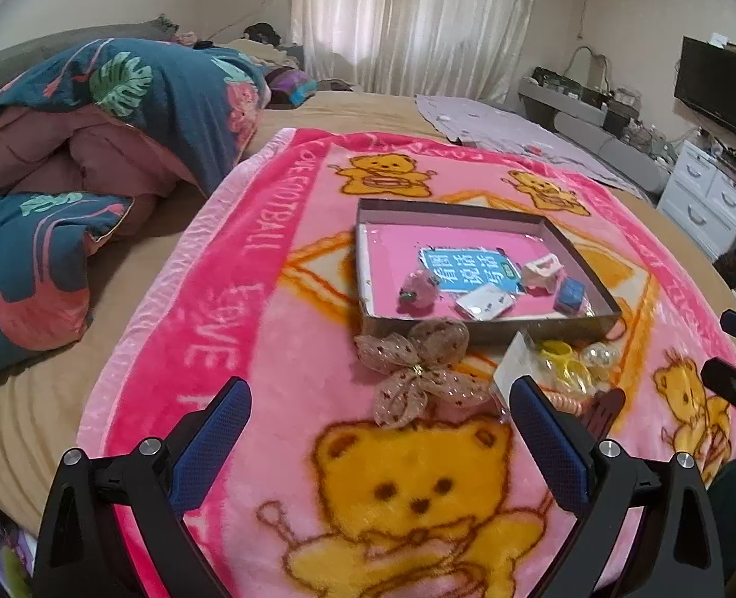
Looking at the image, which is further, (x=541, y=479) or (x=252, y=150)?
(x=252, y=150)

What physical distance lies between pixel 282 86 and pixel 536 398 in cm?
136.4

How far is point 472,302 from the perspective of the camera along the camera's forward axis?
32.0 centimetres

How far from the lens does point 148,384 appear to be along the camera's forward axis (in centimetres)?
22.9

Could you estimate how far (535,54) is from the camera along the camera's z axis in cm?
201.9

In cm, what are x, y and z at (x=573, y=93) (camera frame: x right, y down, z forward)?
(179.8, -181.7, 193.8)

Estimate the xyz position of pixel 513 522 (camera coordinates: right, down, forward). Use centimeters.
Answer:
(10.1, 15.8, 16.6)

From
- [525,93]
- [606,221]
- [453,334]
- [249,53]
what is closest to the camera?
[453,334]

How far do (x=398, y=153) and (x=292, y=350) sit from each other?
550 mm

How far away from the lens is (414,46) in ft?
6.61

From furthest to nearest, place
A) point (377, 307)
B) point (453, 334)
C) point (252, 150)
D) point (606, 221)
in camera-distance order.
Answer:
point (252, 150), point (606, 221), point (377, 307), point (453, 334)

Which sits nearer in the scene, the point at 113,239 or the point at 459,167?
the point at 113,239

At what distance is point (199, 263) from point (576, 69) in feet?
11.83

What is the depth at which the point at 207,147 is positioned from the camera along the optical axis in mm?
401

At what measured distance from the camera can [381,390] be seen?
22.7 cm

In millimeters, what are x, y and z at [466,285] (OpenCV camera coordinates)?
(112, -15, 353)

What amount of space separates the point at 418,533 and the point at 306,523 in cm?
7.4

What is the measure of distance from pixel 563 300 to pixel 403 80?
2653mm

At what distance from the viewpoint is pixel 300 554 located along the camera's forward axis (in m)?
0.15

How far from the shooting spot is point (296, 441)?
0.703 ft

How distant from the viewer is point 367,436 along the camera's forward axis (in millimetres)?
219

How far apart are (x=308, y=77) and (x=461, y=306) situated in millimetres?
1457

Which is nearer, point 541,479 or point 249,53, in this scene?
point 541,479
